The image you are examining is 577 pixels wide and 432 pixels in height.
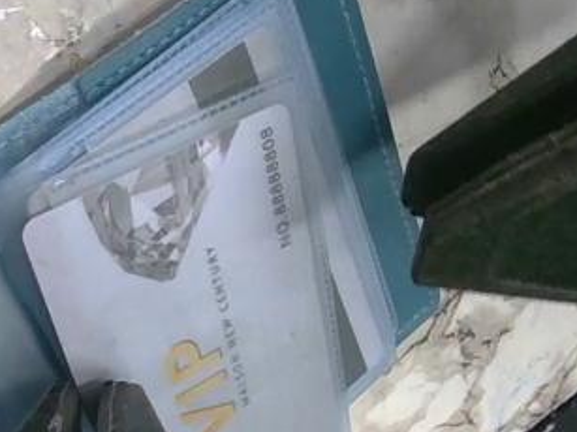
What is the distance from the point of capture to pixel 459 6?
0.20 m

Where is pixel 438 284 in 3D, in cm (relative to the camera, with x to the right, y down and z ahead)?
(2.5, 1.2, 14.7)

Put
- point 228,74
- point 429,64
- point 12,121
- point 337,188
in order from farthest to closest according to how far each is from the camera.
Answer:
1. point 429,64
2. point 337,188
3. point 228,74
4. point 12,121

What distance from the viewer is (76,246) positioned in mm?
134

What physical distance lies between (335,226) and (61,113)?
2.60 inches

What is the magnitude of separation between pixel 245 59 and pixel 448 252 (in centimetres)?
4.9

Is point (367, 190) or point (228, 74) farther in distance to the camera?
point (367, 190)

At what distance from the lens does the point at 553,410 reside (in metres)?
0.29

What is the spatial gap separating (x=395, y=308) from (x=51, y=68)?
0.10 metres

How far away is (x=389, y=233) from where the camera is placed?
0.629 ft

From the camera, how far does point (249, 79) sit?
0.15 meters

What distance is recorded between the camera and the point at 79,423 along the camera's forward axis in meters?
0.13

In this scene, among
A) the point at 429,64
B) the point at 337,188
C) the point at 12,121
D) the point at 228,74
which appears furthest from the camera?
the point at 429,64

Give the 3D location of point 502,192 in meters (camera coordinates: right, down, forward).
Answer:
(0.033, -0.003, 0.137)

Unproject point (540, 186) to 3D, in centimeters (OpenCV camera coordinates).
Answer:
(3.7, -0.4, 13.4)

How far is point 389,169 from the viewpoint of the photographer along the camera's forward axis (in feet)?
0.61

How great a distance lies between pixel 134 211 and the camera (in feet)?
0.46

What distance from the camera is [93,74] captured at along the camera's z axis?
136mm

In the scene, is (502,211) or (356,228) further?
(356,228)

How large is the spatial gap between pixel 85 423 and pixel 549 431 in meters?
0.20

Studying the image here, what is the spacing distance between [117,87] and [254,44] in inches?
1.11

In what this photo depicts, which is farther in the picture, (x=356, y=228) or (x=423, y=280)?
(x=356, y=228)

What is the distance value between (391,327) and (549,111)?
0.07m
